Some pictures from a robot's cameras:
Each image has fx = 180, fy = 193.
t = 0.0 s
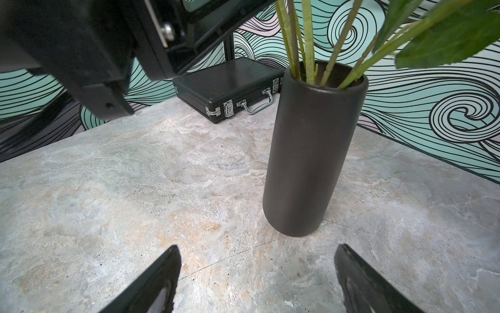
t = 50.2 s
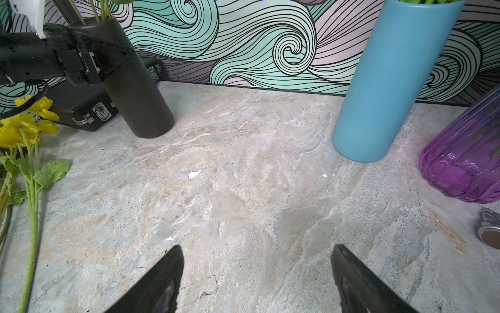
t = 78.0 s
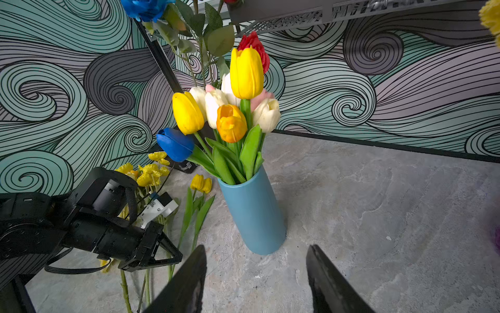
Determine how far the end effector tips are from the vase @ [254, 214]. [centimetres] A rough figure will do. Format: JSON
{"result_cm": 20}
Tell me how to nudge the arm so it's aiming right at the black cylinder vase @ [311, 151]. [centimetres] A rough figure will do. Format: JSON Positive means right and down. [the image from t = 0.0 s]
{"right_cm": 5, "down_cm": -1}
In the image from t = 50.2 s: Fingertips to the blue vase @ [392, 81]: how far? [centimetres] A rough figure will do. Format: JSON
{"result_cm": 27}
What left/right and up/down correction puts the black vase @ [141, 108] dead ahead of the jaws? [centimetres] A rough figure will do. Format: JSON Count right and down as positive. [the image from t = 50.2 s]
{"right_cm": -24, "down_cm": 0}
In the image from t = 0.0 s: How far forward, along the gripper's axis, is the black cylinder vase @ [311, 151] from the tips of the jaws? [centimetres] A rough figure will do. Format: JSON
{"result_cm": 9}
